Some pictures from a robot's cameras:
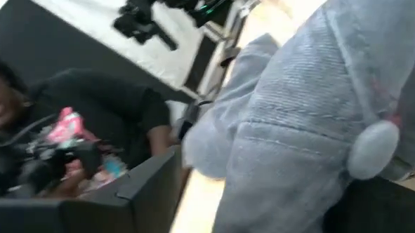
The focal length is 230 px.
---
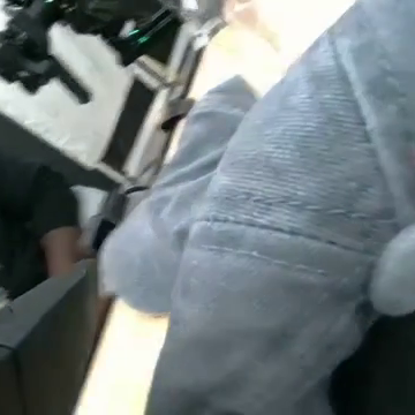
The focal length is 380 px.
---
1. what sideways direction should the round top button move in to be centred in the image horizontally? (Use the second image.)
left
